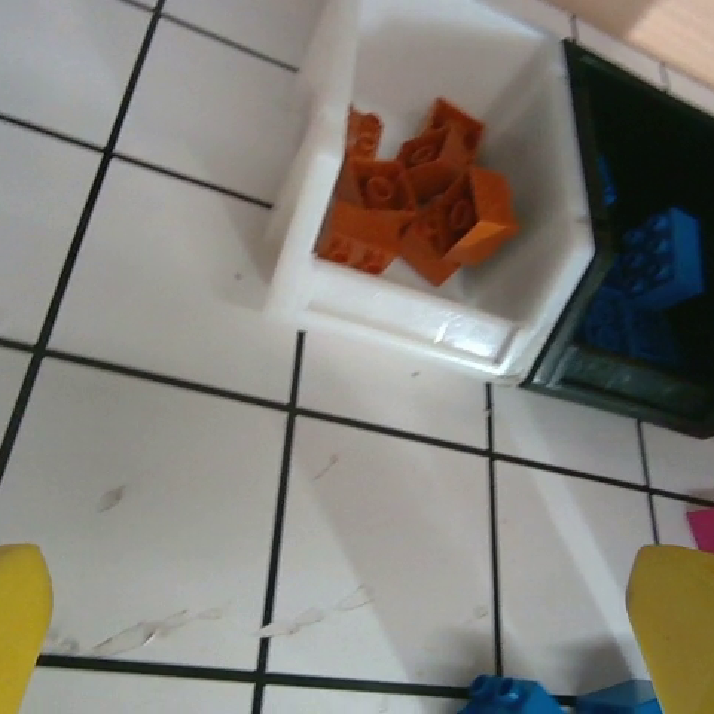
After a vertical cut through the gripper's center, which piece, left or right, should I keep to get rid of the blue brick seen at [656, 268]?
Answer: left
Should I advise someone starting from the blue brick seen at [656, 268] to search to the right in the image for the orange-brown brick seen at [436, 156]?
Answer: no
Should the camera swing right or left to carry the blue lego seen at [525, 692] away from the centre of the view?
Answer: left
After a horizontal flip of this photo, the blue lego seen at [525, 692] would be on which side of the gripper: right or left?
Answer: left
If a second camera were placed far out along the first camera's view direction, facing back at it, which object would it see as closer, the blue brick seen at [656, 268] or the blue lego seen at [525, 692]?
Answer: the blue brick
Were the photo printed and hung upside down on a wall, which of the blue brick seen at [656, 268] or the orange-brown brick seen at [436, 156] would be seen nearer the floor?
Answer: the orange-brown brick
